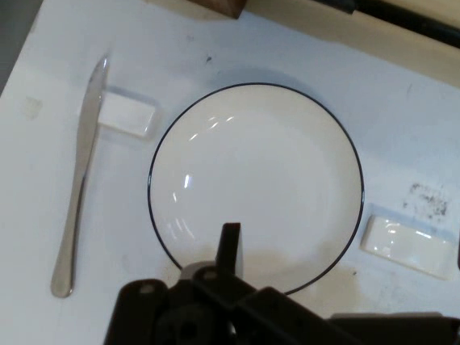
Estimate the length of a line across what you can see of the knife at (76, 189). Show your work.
Physical size ≈ 22.0 cm
Endpoints: (60, 296), (97, 63)
Size in pixels = √((97 - 60)² + (296 - 63)²) = 236 px
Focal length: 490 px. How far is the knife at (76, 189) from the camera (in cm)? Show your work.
Depth = focal length × physical size / size in pixels = 490 × 22.0 / 236 = 45.7 cm
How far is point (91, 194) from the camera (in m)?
0.46
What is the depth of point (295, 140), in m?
0.43
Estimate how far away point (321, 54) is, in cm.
44.9
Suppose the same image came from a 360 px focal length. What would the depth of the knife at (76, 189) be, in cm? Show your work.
Depth = focal length × physical size / size in pixels = 360 × 22.0 / 236 = 33.6 cm
